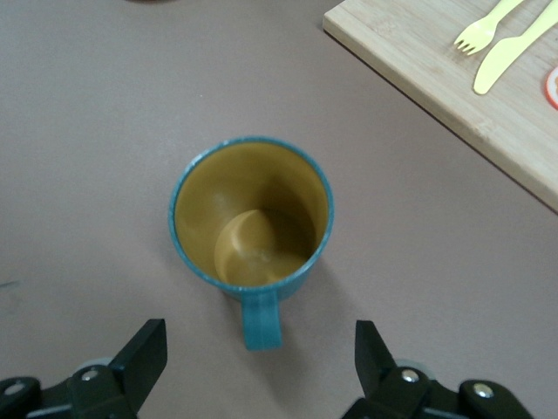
Using a depth slice that isolates whichever of the cup and the handle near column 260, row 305 is nearer, would the slice exclude the handle?
Answer:
No
If the robot must leave behind whichever item appears nearer the top of the photo, which of the cup or the handle does it take?
Answer:
The handle
For a loop over y counting up from 0 in top-left-origin pixel coordinates, which is reached first, the cup or the handle?
Answer:
The cup
To stretch a string straight from the camera to one object, which needs the longer string, the handle or the cup?
Answer:
The cup
